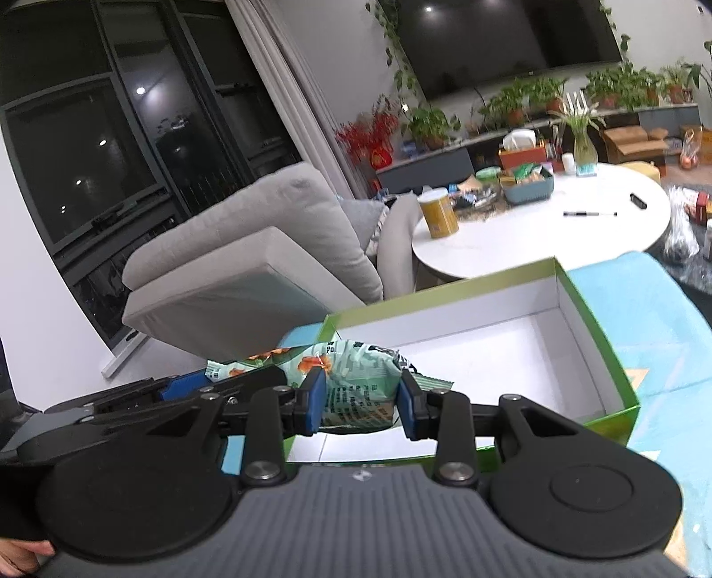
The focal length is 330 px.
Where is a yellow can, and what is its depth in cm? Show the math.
Location: (436, 205)
Endpoints: (431, 190), (446, 236)
Size in the image = √((446 - 431)² + (236 - 190)²) = 48 px
Actual size ≈ 12.7 cm
Distance = focal length × actual size / size in the image = 330 × 12.7 / 48 = 87.3 cm
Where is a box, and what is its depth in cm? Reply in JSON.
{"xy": [520, 330], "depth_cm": 32.9}
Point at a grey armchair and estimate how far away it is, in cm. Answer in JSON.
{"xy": [275, 258], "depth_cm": 46.6}
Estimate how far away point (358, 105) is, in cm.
215.5
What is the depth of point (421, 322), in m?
0.372
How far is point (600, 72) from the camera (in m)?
1.415
